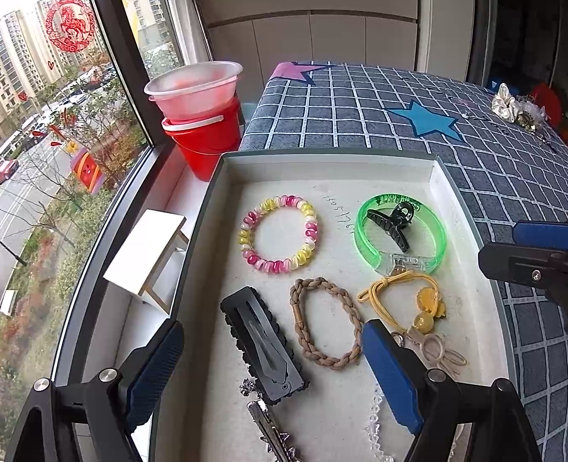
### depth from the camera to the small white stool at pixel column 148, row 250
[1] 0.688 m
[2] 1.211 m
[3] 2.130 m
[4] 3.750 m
1

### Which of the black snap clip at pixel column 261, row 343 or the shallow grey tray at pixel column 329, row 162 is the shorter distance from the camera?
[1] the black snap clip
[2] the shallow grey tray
1

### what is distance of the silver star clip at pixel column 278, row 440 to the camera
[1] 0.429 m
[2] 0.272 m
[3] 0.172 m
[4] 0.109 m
4

